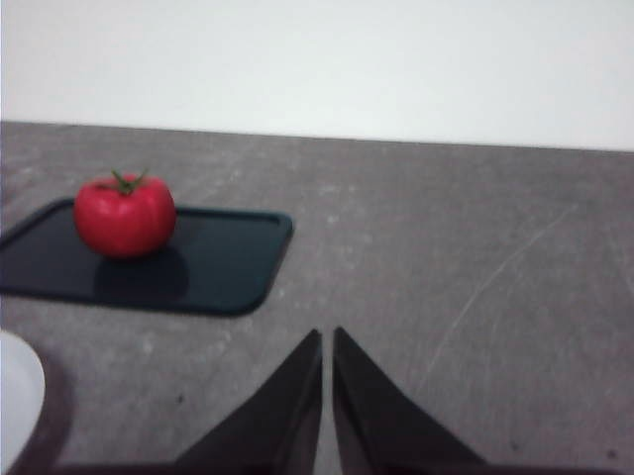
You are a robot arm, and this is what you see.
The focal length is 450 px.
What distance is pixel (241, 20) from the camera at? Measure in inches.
25.7 in
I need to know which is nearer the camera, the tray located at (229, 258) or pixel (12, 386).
pixel (12, 386)
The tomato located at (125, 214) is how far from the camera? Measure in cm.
36.6 cm
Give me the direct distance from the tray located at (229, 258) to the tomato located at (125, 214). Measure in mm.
94 mm
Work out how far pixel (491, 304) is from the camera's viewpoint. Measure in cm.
36.2 cm
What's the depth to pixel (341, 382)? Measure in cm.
9.7 cm
